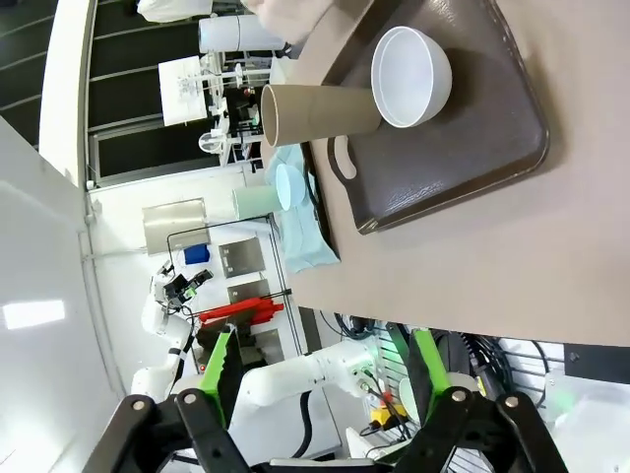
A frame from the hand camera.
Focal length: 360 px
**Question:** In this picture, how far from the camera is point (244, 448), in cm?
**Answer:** Measured from the camera, point (244, 448) is 396.1 cm away.

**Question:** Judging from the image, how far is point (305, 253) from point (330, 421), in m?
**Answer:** The distance from point (305, 253) to point (330, 421) is 4.215 m.

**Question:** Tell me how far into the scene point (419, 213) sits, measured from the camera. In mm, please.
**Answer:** Measured from the camera, point (419, 213) is 430 mm away.

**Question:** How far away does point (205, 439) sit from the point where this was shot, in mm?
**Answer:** Seen from the camera, point (205, 439) lies at a depth of 83 mm.

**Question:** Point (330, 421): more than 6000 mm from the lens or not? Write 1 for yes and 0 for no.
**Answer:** 0

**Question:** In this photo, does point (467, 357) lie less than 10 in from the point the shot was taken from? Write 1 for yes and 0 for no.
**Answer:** 0

